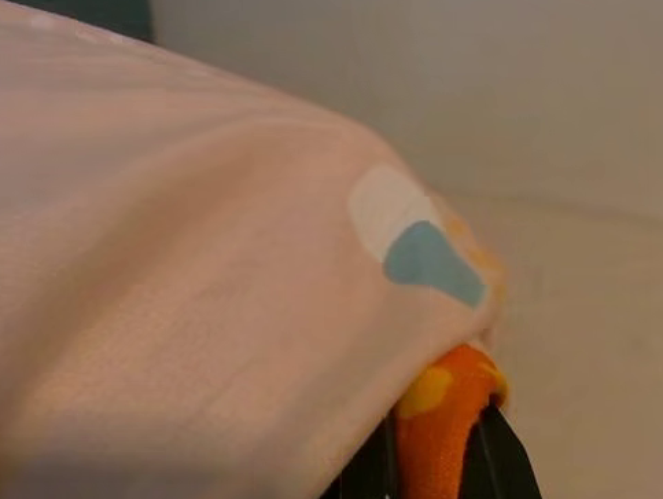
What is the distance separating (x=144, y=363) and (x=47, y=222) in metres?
0.023

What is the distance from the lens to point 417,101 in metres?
0.890

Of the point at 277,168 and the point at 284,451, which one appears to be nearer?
the point at 284,451

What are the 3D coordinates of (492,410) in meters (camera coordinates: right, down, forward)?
(0.022, 0.022, 0.077)

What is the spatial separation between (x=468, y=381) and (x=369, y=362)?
14mm

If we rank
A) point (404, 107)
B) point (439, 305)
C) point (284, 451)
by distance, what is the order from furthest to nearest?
point (404, 107)
point (439, 305)
point (284, 451)

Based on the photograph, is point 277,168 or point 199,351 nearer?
point 199,351

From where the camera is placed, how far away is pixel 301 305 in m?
0.079

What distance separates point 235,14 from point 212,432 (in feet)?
3.025

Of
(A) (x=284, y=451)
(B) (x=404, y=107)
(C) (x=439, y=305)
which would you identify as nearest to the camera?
(A) (x=284, y=451)

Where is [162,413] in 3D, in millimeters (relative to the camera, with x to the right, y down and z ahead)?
(-20, 19, 65)

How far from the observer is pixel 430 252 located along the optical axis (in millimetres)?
95

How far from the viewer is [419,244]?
0.096 metres

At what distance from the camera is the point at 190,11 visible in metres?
0.902

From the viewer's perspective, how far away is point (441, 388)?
0.075 m

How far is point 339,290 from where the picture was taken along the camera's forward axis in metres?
0.084

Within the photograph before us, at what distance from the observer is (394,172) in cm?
10.9

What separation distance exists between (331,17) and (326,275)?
854mm

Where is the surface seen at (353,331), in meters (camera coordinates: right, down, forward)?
(0.003, 0.012, 0.079)

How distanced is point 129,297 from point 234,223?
2.2cm

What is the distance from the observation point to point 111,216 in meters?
0.076

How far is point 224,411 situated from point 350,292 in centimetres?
2.7

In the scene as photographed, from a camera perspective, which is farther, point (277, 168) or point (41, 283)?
point (277, 168)
